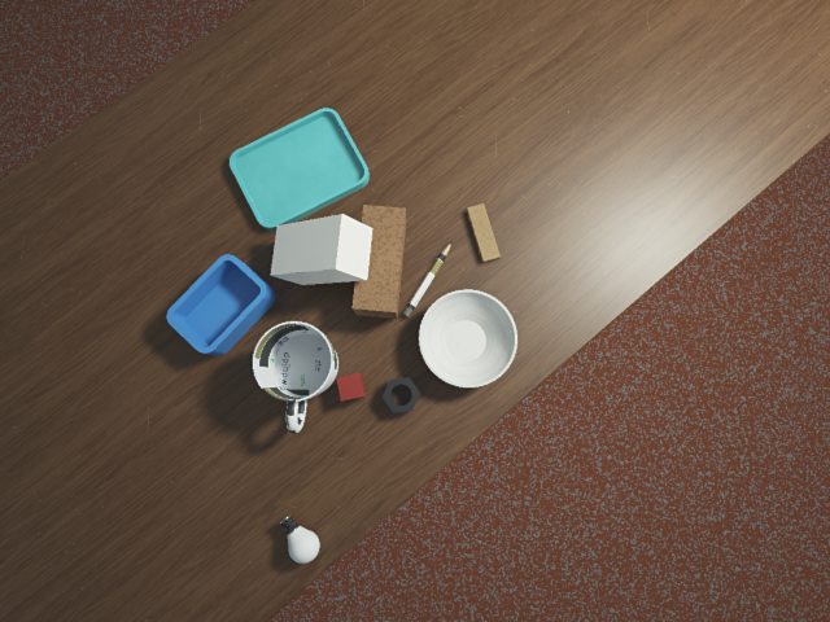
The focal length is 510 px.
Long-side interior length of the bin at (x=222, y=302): 0.078 meters
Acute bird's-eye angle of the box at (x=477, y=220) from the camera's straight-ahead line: 16 degrees
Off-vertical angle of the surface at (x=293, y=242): 55 degrees
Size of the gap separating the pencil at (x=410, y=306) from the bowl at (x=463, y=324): 0.025 meters
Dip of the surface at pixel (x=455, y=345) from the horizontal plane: 0 degrees
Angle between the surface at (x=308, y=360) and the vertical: 90 degrees
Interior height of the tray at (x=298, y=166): 0.009 meters
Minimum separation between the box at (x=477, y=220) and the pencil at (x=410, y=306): 0.024 meters
